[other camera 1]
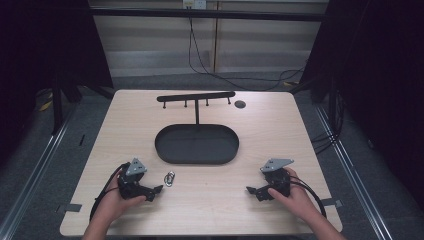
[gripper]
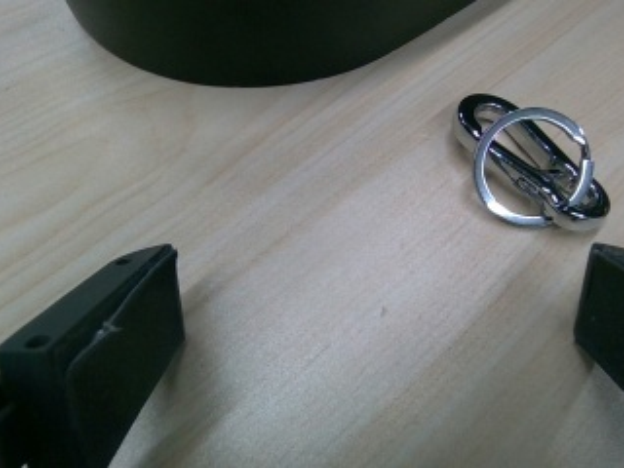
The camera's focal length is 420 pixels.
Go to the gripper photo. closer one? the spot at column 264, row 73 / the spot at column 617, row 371 The spot at column 617, row 371
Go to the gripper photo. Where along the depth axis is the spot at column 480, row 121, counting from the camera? 121 mm
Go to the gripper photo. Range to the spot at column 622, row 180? 113 mm
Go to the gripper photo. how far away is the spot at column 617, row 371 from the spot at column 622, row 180 64 mm
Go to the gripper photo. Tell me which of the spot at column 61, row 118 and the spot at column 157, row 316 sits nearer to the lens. The spot at column 157, row 316
